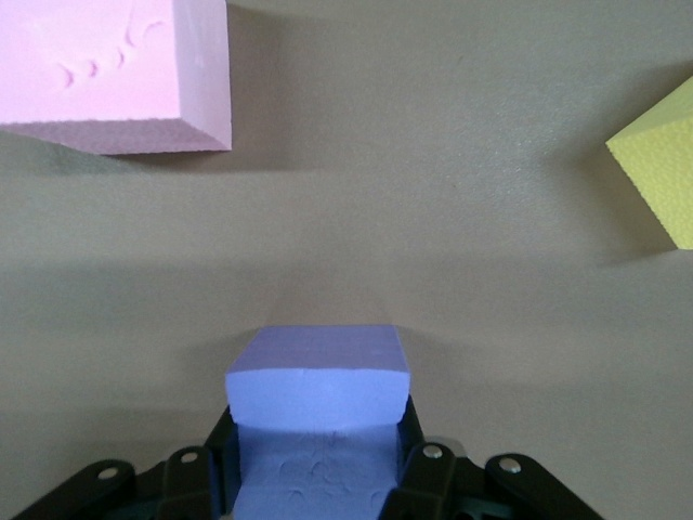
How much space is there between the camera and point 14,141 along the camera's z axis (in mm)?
182

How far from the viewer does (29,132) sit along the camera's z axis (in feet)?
0.445

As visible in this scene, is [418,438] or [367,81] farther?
[367,81]

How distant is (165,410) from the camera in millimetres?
193

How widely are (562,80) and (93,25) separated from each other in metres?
0.178

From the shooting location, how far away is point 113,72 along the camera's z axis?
122 millimetres

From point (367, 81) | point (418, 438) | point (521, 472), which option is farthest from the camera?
point (367, 81)

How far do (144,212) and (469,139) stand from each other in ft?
0.482

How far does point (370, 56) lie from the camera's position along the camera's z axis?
180mm

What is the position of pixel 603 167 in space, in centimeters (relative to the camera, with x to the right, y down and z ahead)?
(11.3, -4.2, 18.4)

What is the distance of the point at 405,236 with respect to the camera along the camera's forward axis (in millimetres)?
187

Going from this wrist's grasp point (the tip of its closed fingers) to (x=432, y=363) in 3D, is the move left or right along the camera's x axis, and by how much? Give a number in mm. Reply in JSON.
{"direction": "right", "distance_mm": 49}

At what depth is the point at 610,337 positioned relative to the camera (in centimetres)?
19.1

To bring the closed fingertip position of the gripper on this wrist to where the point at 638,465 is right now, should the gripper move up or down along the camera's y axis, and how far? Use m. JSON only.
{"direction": "down", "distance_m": 0.037}

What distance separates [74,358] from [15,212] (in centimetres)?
7.0

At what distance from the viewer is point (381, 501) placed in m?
0.133

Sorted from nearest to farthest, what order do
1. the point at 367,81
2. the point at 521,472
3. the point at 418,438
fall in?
the point at 521,472
the point at 418,438
the point at 367,81

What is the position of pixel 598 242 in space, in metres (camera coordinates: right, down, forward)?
(0.112, -0.009, 0.187)

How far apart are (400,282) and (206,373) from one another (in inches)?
3.86

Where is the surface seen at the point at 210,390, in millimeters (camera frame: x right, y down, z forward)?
(-64, 59, 193)

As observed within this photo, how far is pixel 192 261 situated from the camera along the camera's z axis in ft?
0.614

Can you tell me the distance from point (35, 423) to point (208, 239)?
0.393 ft

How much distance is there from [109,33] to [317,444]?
0.455 feet

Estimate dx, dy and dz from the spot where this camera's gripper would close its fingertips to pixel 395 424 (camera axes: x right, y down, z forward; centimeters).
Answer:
(2.6, -0.9, -3.2)

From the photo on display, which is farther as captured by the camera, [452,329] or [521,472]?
[452,329]

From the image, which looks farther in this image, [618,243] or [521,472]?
[618,243]

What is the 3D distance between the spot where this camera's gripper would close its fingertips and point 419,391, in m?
0.052
